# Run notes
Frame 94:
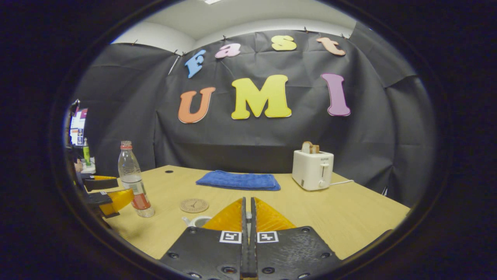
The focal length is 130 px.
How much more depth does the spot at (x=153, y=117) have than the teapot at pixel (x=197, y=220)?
0.631 m
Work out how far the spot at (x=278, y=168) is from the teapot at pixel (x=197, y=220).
0.570 m
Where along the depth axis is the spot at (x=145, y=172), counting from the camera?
0.551 m
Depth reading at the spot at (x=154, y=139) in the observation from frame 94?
0.834 m
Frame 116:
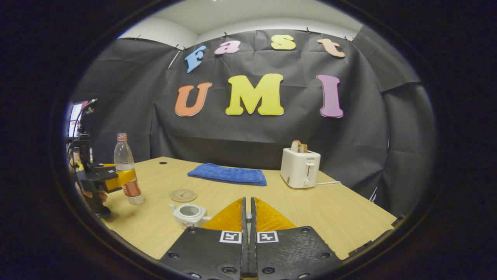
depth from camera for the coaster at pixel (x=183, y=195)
0.352 m
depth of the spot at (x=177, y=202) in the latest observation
0.306 m
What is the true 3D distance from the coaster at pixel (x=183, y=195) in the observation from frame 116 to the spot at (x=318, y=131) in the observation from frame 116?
0.721 m
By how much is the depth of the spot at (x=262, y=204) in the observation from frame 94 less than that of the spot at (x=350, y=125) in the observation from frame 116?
0.413 m
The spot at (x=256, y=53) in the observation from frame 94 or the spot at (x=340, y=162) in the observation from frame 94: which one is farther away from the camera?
the spot at (x=256, y=53) in the observation from frame 94
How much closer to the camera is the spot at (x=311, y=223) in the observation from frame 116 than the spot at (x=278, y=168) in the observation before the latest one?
0.456 m
